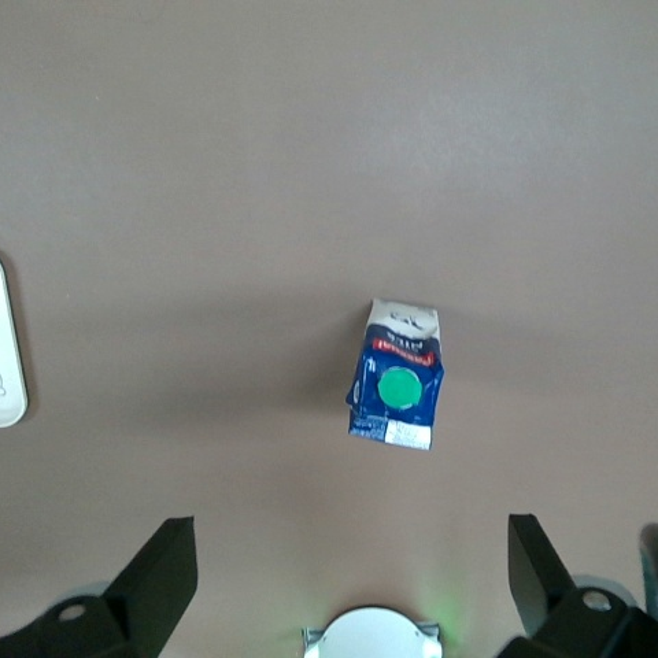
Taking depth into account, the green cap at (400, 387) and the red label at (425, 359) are five centimetres apart.
